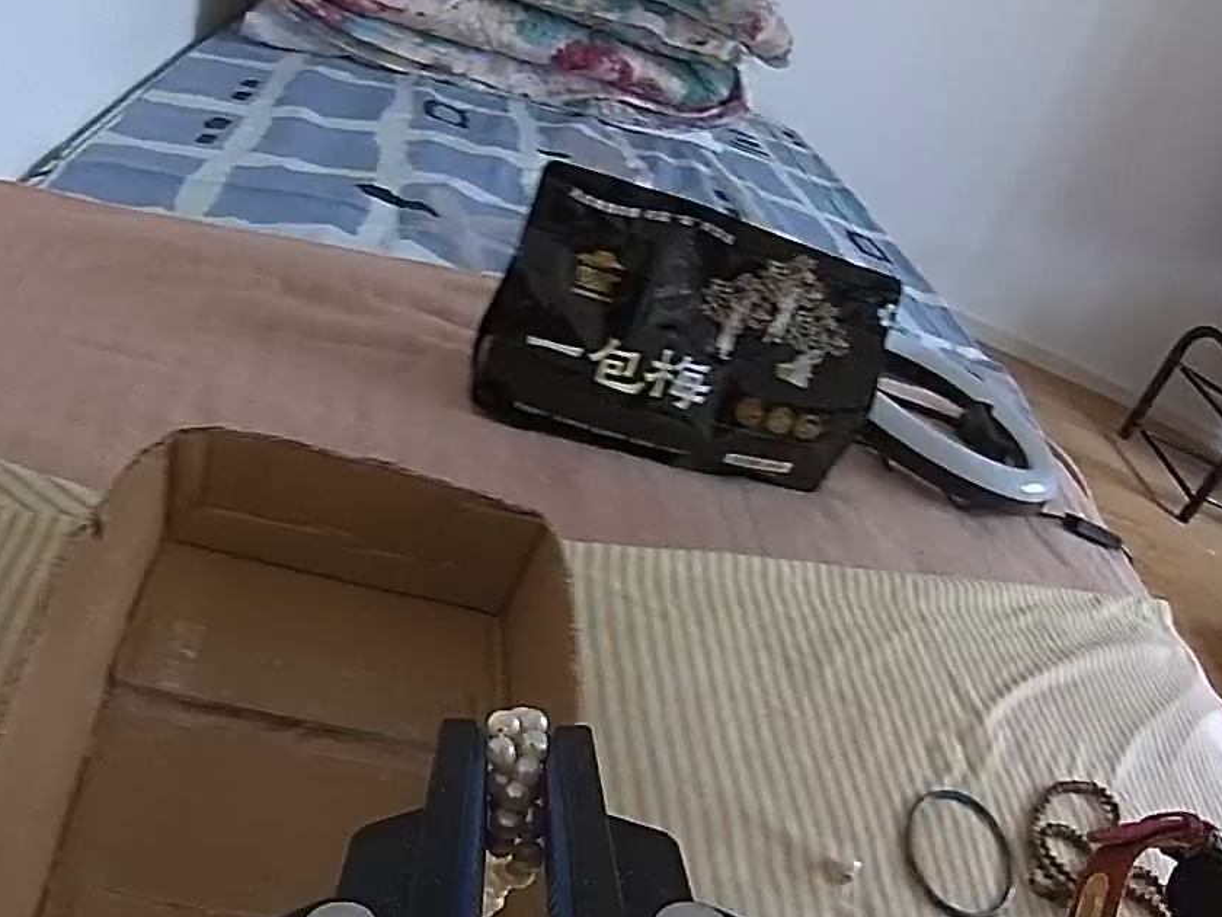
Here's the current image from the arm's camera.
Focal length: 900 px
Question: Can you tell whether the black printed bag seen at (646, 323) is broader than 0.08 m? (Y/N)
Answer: Y

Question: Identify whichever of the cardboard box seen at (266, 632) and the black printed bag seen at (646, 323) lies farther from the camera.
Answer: the black printed bag

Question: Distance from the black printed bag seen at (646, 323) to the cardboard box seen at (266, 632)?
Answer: approximately 27.3 cm

